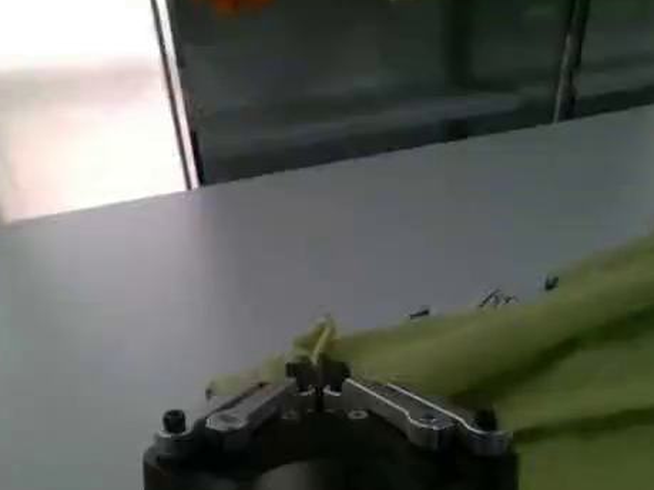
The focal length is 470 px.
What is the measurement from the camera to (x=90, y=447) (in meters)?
0.217

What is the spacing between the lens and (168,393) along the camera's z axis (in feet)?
0.819

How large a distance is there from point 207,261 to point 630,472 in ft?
1.018

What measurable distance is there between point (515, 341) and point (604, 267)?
0.135m

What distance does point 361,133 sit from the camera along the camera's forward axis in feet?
3.921

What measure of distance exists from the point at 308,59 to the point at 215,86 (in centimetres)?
30.1

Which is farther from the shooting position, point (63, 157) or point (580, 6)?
point (63, 157)

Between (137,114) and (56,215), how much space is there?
1131mm

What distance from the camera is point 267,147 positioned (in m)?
1.124

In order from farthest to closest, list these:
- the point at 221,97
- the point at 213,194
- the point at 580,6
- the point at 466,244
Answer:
the point at 221,97, the point at 580,6, the point at 213,194, the point at 466,244

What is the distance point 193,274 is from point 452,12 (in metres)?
1.505

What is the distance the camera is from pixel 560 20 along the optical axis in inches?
55.26

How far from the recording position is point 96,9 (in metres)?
1.390

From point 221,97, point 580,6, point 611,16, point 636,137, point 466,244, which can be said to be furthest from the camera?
point 611,16

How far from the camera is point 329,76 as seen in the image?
1.514 meters

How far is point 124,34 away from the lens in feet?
4.720

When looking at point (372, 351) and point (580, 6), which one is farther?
point (580, 6)

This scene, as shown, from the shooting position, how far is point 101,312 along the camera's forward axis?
1.083 feet

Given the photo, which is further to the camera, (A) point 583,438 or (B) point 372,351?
(B) point 372,351

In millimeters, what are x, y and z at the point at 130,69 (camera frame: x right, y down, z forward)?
(-640, -571, 1481)

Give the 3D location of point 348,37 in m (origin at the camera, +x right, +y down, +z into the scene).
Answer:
(0.063, -0.646, 1.486)

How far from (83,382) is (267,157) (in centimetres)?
126.6

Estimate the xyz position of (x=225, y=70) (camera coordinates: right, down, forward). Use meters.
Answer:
(-0.305, -0.522, 1.393)
